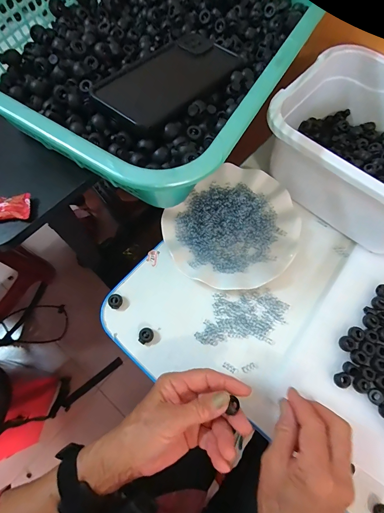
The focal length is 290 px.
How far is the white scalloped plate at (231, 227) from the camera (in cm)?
39.8
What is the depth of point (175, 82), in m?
0.293
